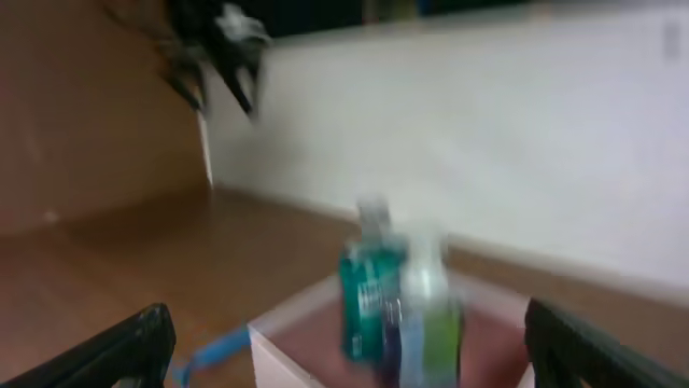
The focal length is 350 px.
jaw tips to the bottle located at (429, 318) forward along the gripper's axis: 15.9 centimeters.
left or right from the fingertips to the bottle located at (429, 318): Right.
